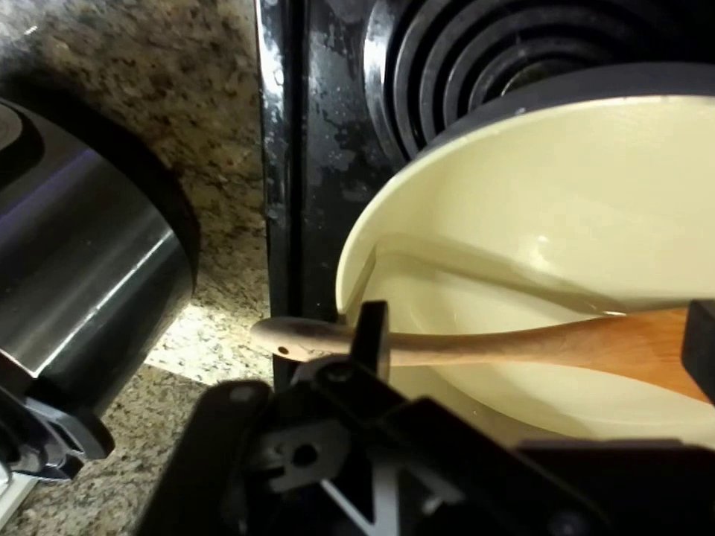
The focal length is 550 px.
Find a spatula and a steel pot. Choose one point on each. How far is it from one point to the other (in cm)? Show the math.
Spatula: at (614, 342), depth ≈ 28.5 cm
Steel pot: at (100, 245), depth ≈ 35.6 cm
Offset across the image ≈ 31.6 cm
Depth offset = 35.6 − 28.5 = 7.1 cm
Distance = √(offset across the image² + depth offset²) = √(31.6² + 7.1²) = 32.4 cm
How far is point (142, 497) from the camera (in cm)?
58.0
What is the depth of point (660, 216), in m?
0.253
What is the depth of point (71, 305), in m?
0.337
